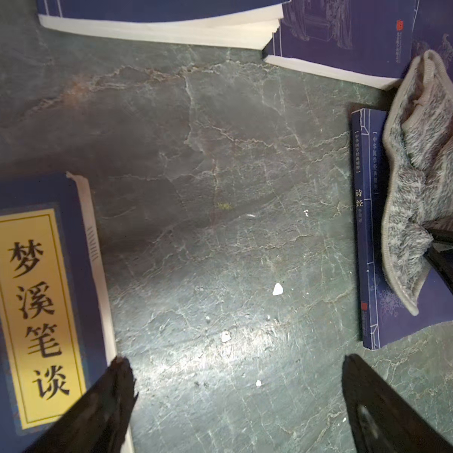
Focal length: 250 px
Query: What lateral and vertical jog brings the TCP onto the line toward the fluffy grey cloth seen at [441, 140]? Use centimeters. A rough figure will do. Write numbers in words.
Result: seventeen centimetres right and five centimetres up
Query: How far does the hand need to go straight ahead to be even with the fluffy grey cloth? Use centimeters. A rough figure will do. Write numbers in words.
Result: sixteen centimetres
